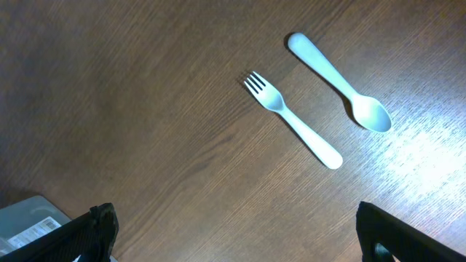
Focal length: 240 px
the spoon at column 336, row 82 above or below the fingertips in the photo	above
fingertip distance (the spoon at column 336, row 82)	24 cm
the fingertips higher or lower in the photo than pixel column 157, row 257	higher
